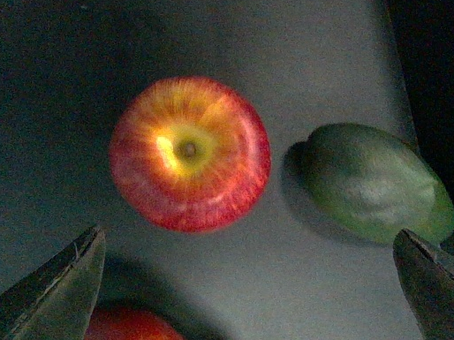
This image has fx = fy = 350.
**How about the green fruit at (374, 181), does it exceed 7.1 cm across?**
no

**how long is the green fruit at (374, 181) actually, not in the image
Use a full sentence.**
Along its longest axis, the green fruit at (374, 181) measures 9.1 cm.

**How far is the red apple at (190, 153) from me, looking through this camera? Use a full sentence.**
From the lens, the red apple at (190, 153) is about 15.7 cm away.

**Tell me the distance from the viewpoint to the green fruit at (374, 181). Use a full sentence.**
From the lens, the green fruit at (374, 181) is about 17.9 cm away.

